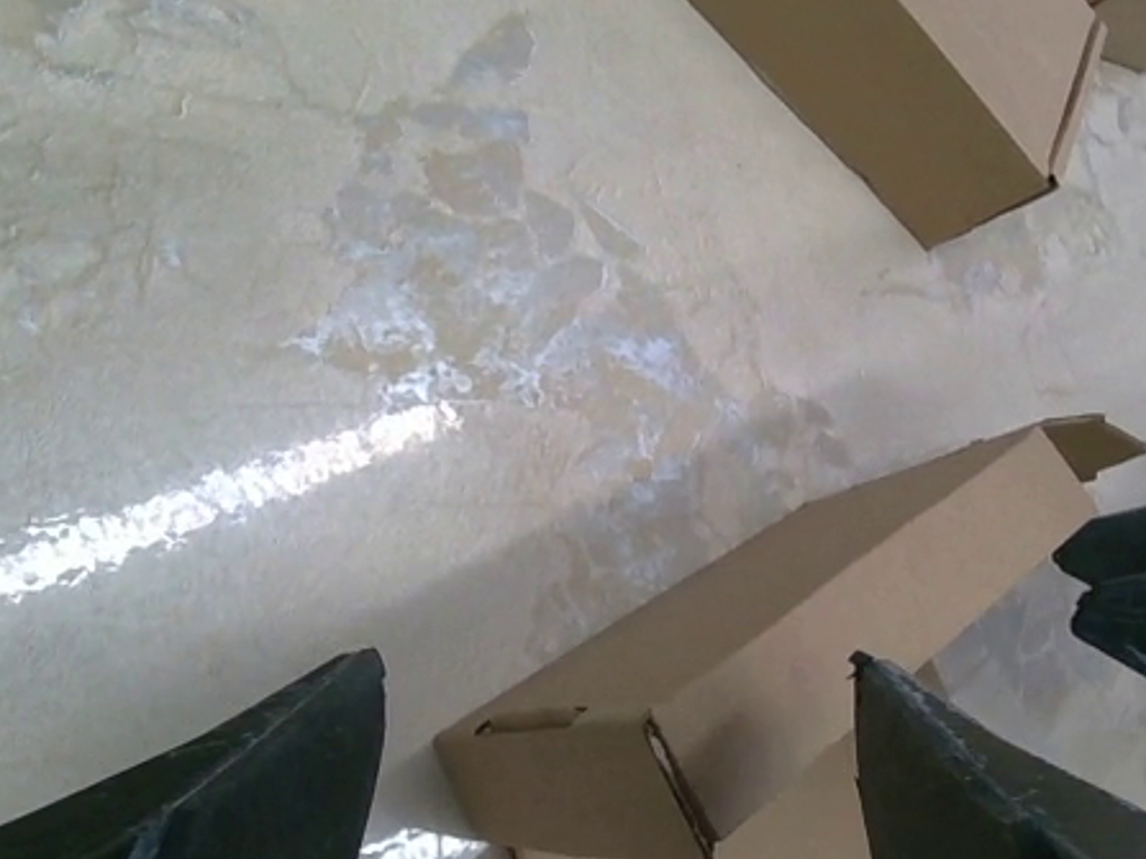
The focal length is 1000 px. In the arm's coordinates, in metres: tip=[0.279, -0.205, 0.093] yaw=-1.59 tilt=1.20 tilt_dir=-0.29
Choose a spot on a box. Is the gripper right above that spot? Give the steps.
Box: pixel (913, 21)
Going straight down, the gripper lands at: (412, 711)
Error right in the image ≈ 0.116 m
Error up in the image ≈ 0.199 m
Image right, in the arm's axes = (cos(yaw), sin(yaw)) = (cos(-1.59), sin(-1.59)) = (-0.019, -1.000)
Image up, in the arm's axes = (-sin(yaw), cos(yaw)) = (1.000, -0.019)
Move = error right × image right + error up × image up = 0.116 × (-0.019, -1.000) + 0.199 × (1.000, -0.019) = (0.197, -0.120) m
Target = tip + move = (0.279, -0.205) + (0.197, -0.120) = (0.476, -0.325) m
Distance to move = √(0.197² + (-0.120)²) = 0.231 m
Lined up (within 0.02 m)? 0.231 ≥ 0.02, so no
